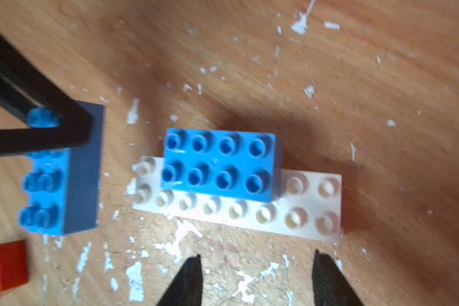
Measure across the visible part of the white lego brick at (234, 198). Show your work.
Actual size ≈ 12.8 cm
Edge pixels: (135, 189), (340, 208)
Size in the image = √((340 − 135)² + (208 − 189)²) = 206 px
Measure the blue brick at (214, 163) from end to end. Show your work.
Actual size ≈ 6.7 cm
Edge pixels: (164, 159), (280, 169)
Size in the image = √((280 − 164)² + (169 − 159)²) = 116 px
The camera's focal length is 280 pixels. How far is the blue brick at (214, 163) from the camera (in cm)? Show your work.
Distance from the camera = focal length × actual size / size in the image = 280 × 6.7 / 116 = 16.2 cm
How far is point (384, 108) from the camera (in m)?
0.171
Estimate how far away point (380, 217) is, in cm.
15.9
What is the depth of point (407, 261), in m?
0.150
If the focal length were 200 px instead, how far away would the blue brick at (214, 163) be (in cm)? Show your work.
Distance from the camera = focal length × actual size / size in the image = 200 × 6.7 / 116 = 11.6 cm
